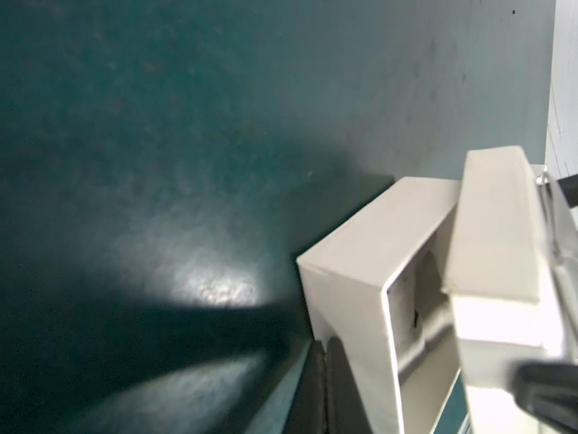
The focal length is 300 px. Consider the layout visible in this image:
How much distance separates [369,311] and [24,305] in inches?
2.77

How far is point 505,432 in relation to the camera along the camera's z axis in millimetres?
96

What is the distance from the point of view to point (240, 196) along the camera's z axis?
8.1 centimetres

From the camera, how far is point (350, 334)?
9.1cm

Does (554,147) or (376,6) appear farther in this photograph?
(554,147)

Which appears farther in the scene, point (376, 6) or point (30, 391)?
point (376, 6)

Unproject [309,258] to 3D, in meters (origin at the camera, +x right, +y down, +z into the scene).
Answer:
(0.007, 0.012, 0.095)

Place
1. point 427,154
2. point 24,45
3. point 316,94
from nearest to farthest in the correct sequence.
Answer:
point 24,45 → point 316,94 → point 427,154

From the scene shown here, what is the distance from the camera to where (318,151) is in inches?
3.82

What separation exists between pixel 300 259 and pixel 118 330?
1.91 inches

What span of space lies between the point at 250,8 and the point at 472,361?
108mm

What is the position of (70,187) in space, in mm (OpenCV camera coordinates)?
(-38, -5, 58)

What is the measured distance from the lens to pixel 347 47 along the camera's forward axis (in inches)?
3.92

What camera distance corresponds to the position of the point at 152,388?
7.4 cm

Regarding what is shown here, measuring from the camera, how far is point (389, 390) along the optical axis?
0.088 metres

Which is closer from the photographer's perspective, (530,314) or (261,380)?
(530,314)

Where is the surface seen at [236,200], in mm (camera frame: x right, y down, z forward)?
(-13, -4, 80)

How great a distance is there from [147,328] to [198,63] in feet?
0.181

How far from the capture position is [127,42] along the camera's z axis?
59 millimetres

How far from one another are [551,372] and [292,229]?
8.1cm

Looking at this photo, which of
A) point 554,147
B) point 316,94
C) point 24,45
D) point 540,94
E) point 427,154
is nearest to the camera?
point 24,45

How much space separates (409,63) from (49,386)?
0.491 feet

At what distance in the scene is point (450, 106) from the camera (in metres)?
0.165
